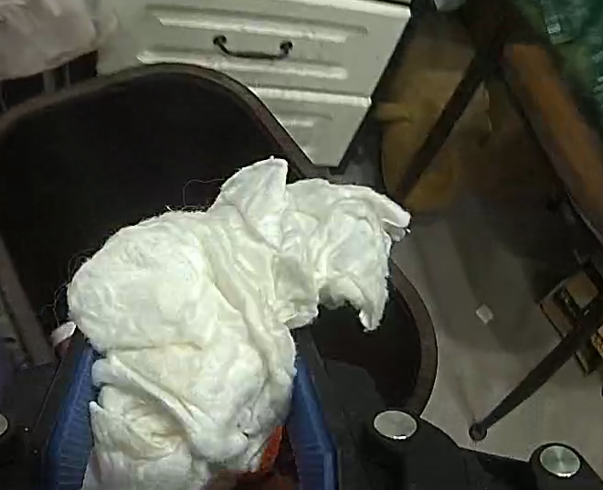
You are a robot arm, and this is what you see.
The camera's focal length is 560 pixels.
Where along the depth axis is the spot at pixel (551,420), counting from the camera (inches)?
37.2 in
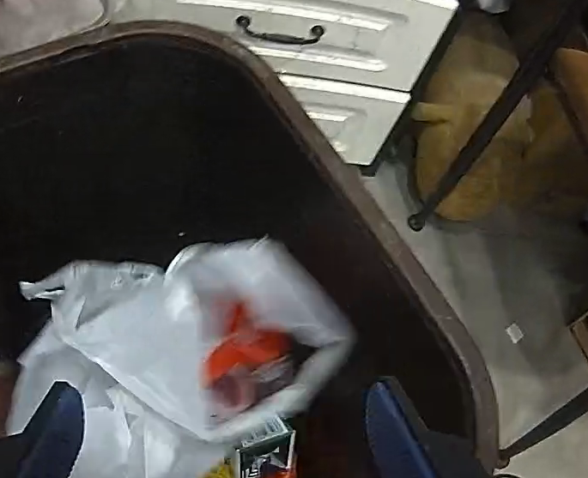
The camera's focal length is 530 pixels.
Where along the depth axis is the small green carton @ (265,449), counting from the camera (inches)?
13.2 in
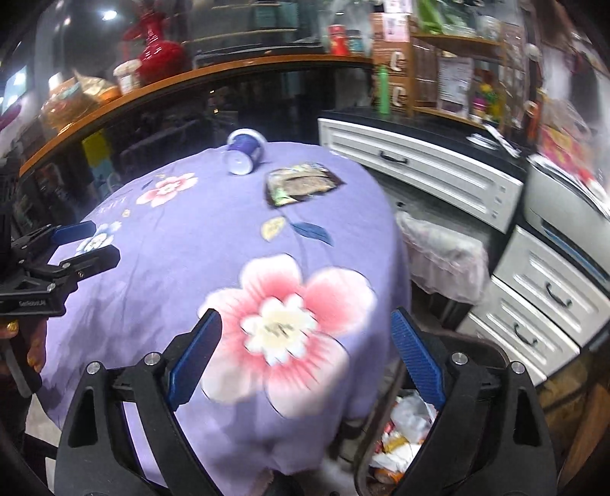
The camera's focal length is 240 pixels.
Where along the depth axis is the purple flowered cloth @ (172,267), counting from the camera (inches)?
10.0 in
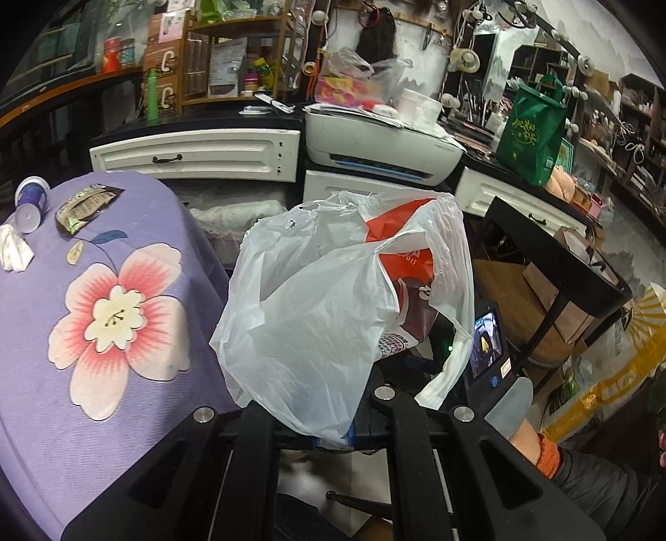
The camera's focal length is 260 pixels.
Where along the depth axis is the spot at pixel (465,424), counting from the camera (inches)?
2.4 in
